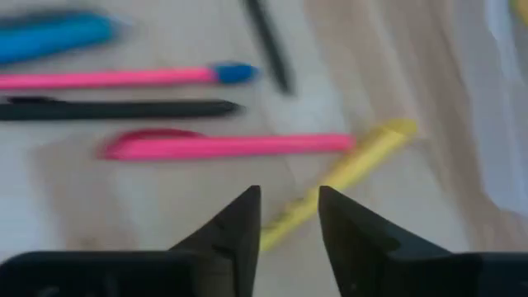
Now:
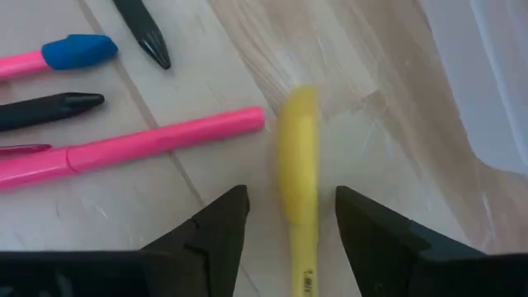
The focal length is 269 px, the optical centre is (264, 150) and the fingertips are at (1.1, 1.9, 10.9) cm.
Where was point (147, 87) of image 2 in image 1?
[274, 105]
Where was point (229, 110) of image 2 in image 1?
[326, 133]
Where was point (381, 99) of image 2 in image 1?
[427, 144]
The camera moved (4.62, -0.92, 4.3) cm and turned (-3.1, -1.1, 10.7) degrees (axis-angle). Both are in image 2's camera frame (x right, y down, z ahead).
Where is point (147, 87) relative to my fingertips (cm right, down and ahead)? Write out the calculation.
Match in image 1: (274, 105)
Lens distortion: small
Without the rotation = (274, 105) rotated by (3.1, 1.1, -10.7) degrees = (269, 88)
Parallax in x = 269 - 147 = 122 px
Pixels from centre = 269 - 264 = 5 px
Depth = (focal length * move right - pixels from centre * move ahead) / parallax = (269 * 4.62 - 5 * 4.3) / 122 = (1242.78 - 21.5) / 122 = 1221.28 / 122 = 10.0 cm
Right of the camera = (x - centre x) * depth / focal length = (147 - 264) * 10.0 / 269 = -4.3 cm
Down from the camera = (y - centre y) * depth / focal length = (87 - 150) * 10.0 / 269 = -2.3 cm
Offset = (right, down, depth) - fingertips = (-4.3, -2.3, 10.0) - (1.1, 1.9, 10.9) = (-5.4, -4.2, -0.9) cm
Between the fingers? no
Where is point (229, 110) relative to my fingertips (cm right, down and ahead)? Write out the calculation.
Match in image 1: (326, 133)
Lens distortion: small
Without the rotation = (326, 133) rotated by (3.1, 1.1, -10.7) degrees = (326, 106)
Parallax in x = 326 - 229 = 97 px
Pixels from centre = 326 - 264 = 62 px
Depth = (focal length * move right - pixels from centre * move ahead) / parallax = (269 * 4.62 - 62 * 4.3) / 97 = (1242.78 - 266.6) / 97 = 976.18 / 97 = 10.1 cm
Right of the camera = (x - centre x) * depth / focal length = (229 - 264) * 10.1 / 269 = -1.3 cm
Down from the camera = (y - centre y) * depth / focal length = (110 - 150) * 10.1 / 269 = -1.5 cm
Offset = (right, down, depth) - fingertips = (-1.3, -1.5, 10.1) - (1.1, 1.9, 10.9) = (-2.4, -3.4, -0.8) cm
Between the fingers? no
